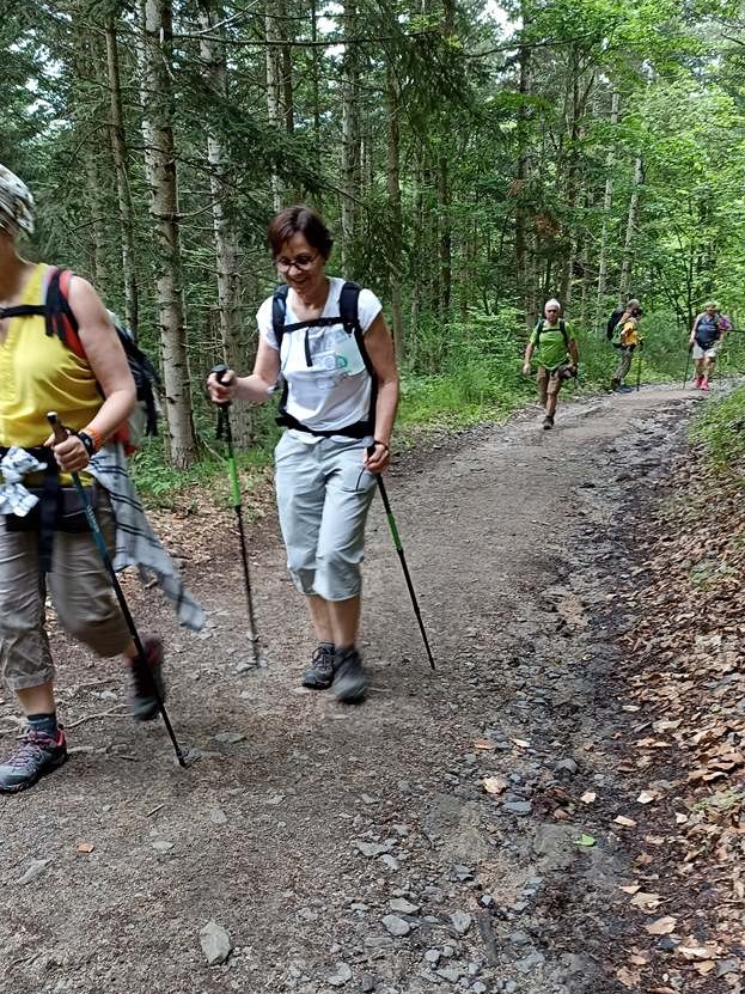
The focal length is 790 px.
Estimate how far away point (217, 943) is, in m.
2.900
